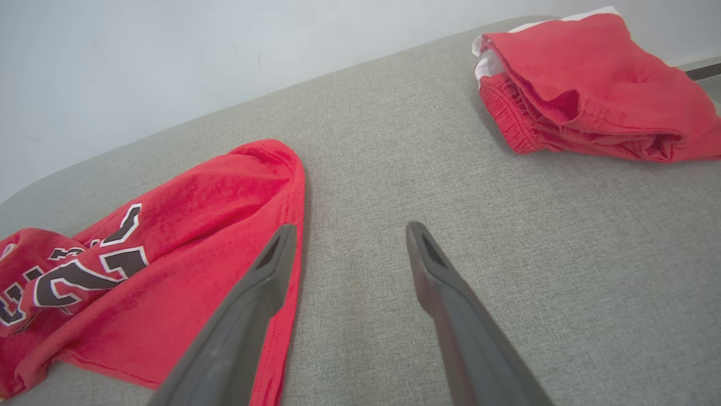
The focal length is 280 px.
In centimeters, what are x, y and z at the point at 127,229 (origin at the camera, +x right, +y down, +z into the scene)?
(-18.9, 0.4, 21.5)

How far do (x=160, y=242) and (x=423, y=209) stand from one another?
0.698 ft

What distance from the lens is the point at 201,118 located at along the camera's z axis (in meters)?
0.418

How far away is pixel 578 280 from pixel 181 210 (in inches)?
11.54

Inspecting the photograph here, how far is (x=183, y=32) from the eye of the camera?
48.7cm

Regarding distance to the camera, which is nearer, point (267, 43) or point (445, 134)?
point (445, 134)

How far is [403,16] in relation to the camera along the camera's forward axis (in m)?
0.501

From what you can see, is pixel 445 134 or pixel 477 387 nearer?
pixel 477 387

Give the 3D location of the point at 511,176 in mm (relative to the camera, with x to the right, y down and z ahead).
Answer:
(115, -37, 214)

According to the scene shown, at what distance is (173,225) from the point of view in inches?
8.83

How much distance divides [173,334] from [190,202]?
105mm

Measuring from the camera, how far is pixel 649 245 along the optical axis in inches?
6.59

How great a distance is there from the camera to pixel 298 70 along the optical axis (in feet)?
1.829

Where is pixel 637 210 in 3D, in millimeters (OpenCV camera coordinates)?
(184, -9, 179)

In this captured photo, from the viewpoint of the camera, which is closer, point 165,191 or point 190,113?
point 165,191

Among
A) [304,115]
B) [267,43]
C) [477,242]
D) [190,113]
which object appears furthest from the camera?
[190,113]

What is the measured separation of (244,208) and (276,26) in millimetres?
435

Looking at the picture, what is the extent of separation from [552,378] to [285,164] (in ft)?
0.822

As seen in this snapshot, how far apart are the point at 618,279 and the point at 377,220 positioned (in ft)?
0.518

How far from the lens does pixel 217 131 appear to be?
0.369 metres

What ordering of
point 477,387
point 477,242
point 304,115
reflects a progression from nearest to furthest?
point 477,387 < point 477,242 < point 304,115

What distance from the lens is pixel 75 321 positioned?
0.210 metres

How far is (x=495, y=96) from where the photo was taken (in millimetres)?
223
